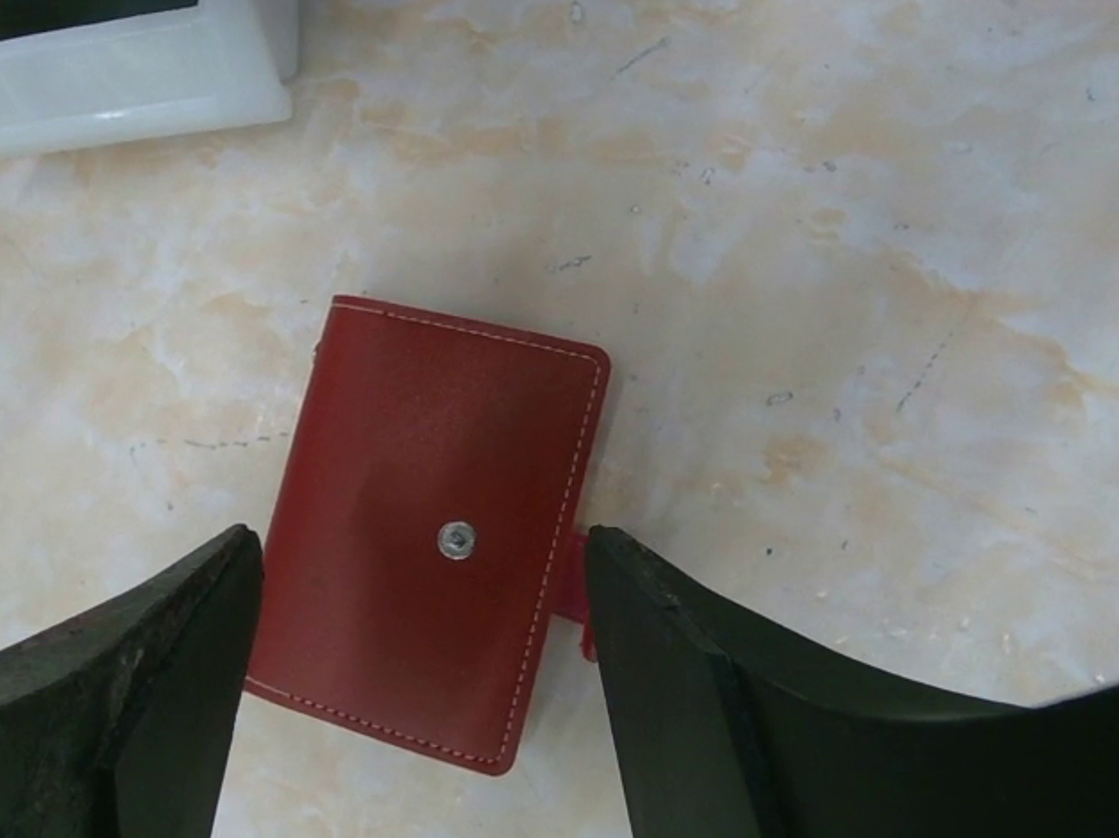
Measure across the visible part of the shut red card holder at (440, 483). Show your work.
Physical span ≈ 10.3 cm
Edge pixels: (400, 745), (486, 323)
Apparent span = sqrt((486 - 400)^2 + (745 - 323)^2) = 431 px
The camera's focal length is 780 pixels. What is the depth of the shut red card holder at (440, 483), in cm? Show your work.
Depth = focal length * physical span / apparent span = 780 * 10.3 / 431 = 18.6 cm
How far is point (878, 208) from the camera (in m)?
0.183
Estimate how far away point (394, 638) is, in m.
0.187
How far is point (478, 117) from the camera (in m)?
0.211
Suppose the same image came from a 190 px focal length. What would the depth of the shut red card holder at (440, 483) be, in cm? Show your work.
Depth = focal length * physical span / apparent span = 190 * 10.3 / 431 = 4.5 cm
